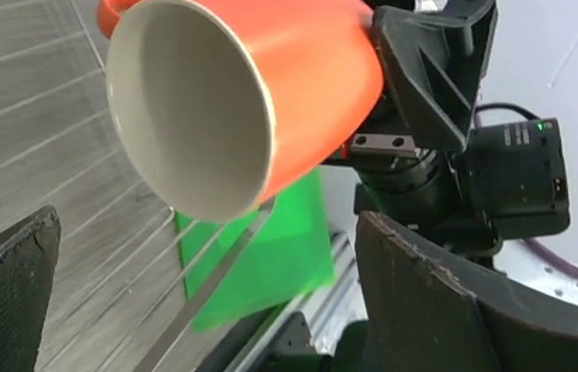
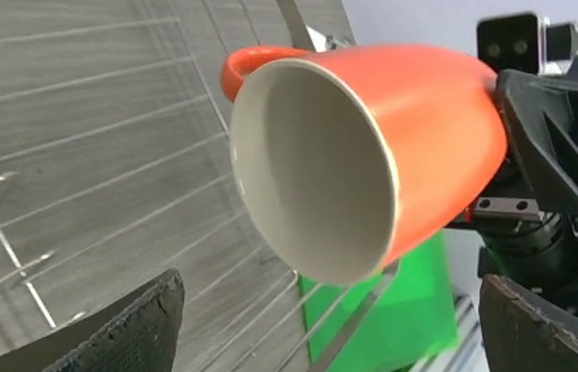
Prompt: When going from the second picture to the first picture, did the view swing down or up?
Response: down

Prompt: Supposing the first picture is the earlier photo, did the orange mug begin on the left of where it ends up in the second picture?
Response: yes

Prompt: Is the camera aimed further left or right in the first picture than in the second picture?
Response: right

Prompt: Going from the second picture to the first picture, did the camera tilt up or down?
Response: down

